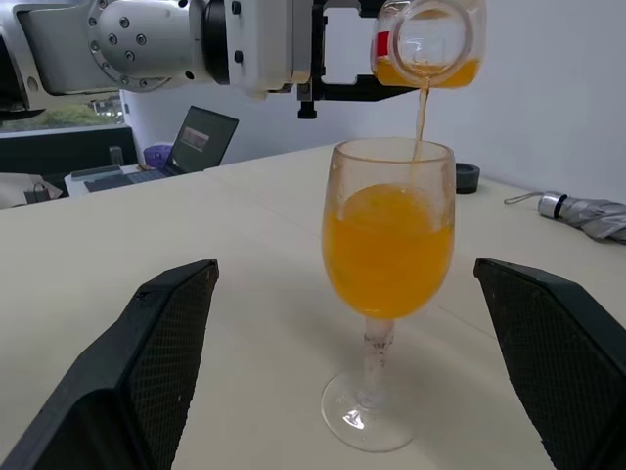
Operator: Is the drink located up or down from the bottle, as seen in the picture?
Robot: down
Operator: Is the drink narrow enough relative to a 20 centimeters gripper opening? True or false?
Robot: true
